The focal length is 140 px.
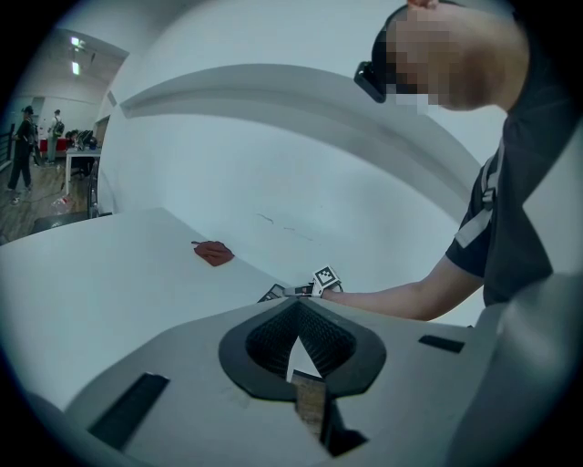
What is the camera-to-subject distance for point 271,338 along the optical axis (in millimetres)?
73

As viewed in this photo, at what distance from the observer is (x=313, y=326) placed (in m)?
0.083

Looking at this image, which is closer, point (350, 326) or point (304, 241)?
point (350, 326)

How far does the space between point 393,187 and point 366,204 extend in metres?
0.106

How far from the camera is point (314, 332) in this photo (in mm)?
81

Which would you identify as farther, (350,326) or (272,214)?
(272,214)

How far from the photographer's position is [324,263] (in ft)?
1.592

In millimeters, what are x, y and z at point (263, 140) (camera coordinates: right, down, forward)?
(-113, -360, 473)

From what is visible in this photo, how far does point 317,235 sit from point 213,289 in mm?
442

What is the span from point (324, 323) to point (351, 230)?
41.3cm

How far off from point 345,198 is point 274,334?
17.31 inches

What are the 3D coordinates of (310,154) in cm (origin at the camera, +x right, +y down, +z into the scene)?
(6.1, -27.1, 44.0)

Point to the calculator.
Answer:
[273,293]

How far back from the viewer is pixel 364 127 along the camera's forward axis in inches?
13.16

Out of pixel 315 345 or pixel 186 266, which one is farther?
pixel 186 266

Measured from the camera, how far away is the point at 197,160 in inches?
21.79

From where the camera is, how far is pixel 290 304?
3.66 inches

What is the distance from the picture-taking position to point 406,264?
40.2 cm
